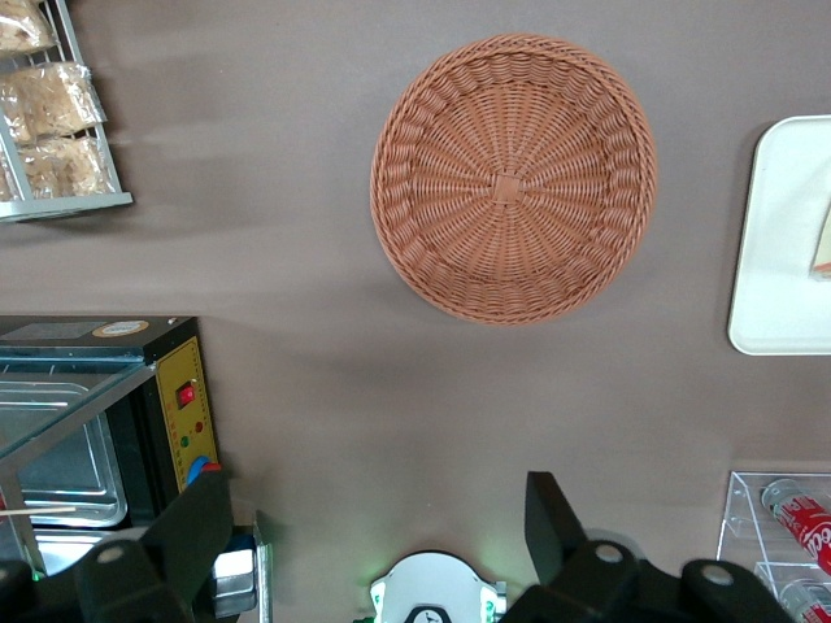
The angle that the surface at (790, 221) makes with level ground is 1°.
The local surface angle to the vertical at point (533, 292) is 39°.
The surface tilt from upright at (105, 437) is 67°.
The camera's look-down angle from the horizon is 72°.
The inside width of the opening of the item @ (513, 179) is 27.4 cm.
